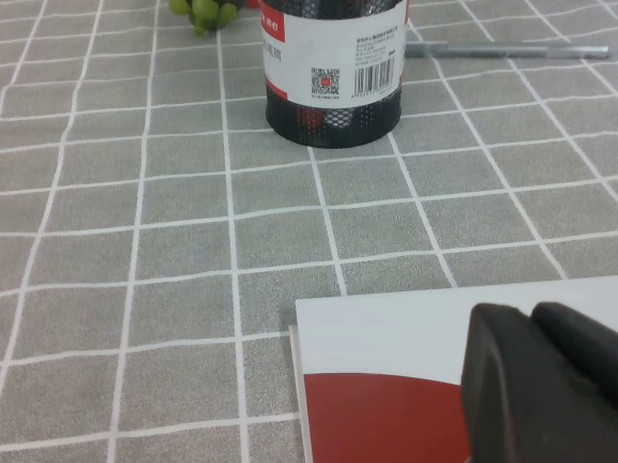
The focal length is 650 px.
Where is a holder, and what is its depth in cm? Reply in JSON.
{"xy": [333, 57], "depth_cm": 33.8}
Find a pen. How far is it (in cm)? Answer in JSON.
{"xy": [506, 53], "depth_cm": 44.0}
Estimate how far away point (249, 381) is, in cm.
25.8
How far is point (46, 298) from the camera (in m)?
0.30
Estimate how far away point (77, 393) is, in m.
0.26
